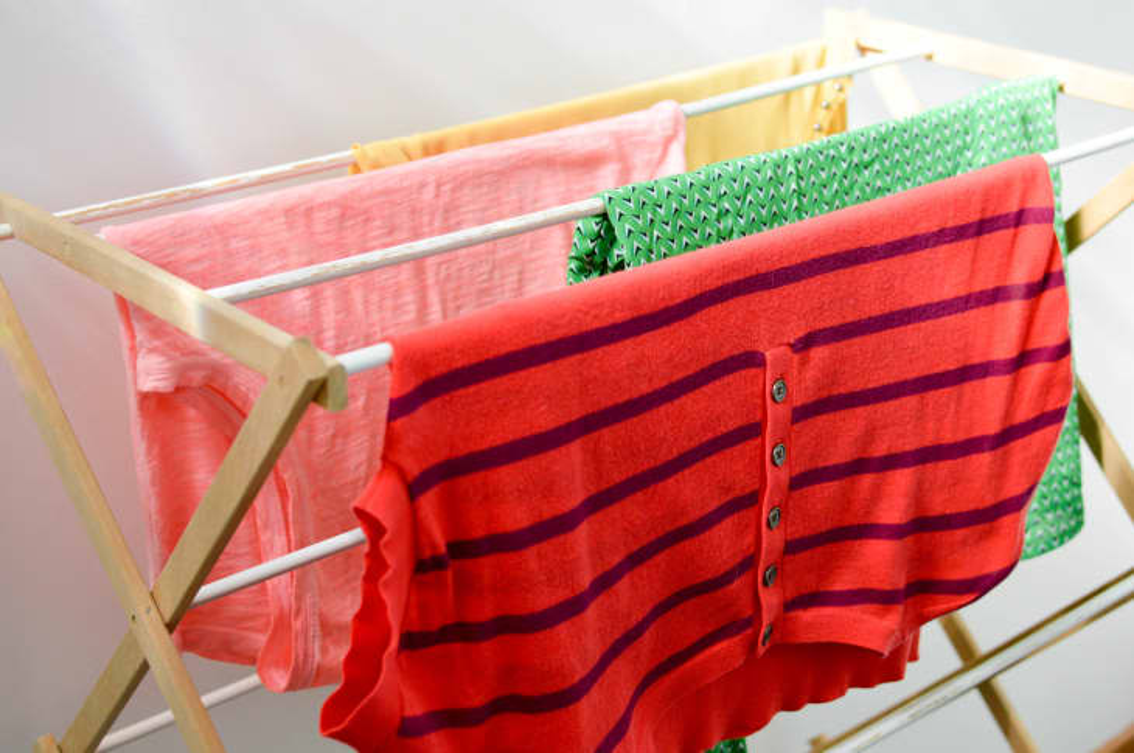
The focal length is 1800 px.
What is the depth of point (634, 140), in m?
1.195
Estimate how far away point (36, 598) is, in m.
1.295
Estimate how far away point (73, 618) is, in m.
1.317
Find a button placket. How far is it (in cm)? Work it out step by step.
Pixel: (774, 491)
Endpoints: (761, 652), (783, 345)
Apparent size = sqrt((783 - 761)^2 + (652 - 345)^2) = 308 px
Physical size ≈ 18.0 cm
Distance = focal length * physical size / apparent size = 1800 * 18.0 / 308 = 105.2 cm
